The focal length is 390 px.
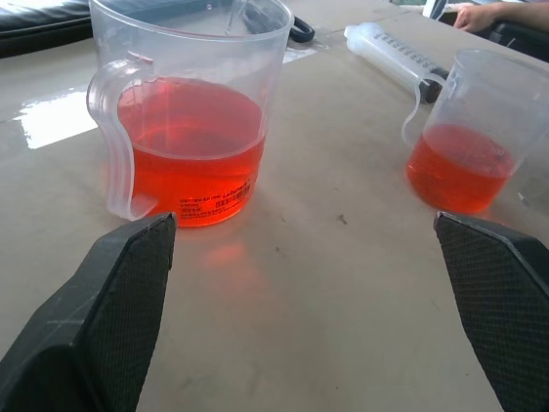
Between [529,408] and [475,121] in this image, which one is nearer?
[529,408]

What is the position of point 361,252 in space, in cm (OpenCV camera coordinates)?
(4.8, 2.5, 21.1)

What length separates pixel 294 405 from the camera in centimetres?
14.3

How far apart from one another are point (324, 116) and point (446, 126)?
10.1 centimetres

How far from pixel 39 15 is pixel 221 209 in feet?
0.867

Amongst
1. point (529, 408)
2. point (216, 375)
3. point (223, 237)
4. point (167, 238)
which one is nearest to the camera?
point (529, 408)

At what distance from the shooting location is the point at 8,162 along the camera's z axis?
215 millimetres

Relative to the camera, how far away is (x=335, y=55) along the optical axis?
420 millimetres

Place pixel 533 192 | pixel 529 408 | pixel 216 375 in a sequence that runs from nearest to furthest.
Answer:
1. pixel 529 408
2. pixel 216 375
3. pixel 533 192

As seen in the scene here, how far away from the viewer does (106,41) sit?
0.479 ft

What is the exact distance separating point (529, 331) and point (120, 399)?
0.232ft

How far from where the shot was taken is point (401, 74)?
0.371 meters

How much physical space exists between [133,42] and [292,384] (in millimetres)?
142

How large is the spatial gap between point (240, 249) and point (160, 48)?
0.331 feet

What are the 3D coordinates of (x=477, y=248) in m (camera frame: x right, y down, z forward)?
(0.044, 0.009, 0.084)

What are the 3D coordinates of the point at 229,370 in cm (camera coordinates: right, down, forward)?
(-1.7, 6.3, 14.8)

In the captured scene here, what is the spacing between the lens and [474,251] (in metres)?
0.085

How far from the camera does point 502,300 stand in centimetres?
7.4

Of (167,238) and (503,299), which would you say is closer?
(503,299)

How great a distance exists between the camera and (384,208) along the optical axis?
0.806ft

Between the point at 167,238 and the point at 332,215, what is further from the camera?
the point at 332,215

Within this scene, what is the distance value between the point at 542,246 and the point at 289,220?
5.99 inches

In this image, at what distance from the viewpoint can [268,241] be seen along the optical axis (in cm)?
20.4
